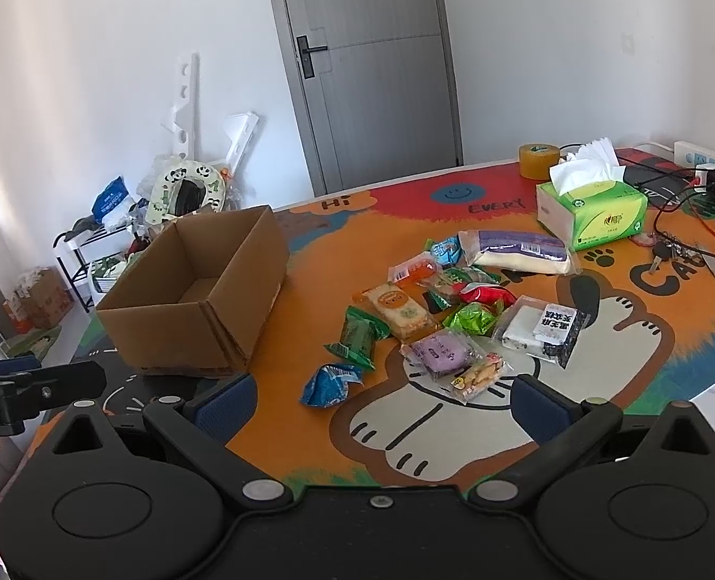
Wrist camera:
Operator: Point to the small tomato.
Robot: no small tomato visible
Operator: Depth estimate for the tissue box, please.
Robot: 0.42 m
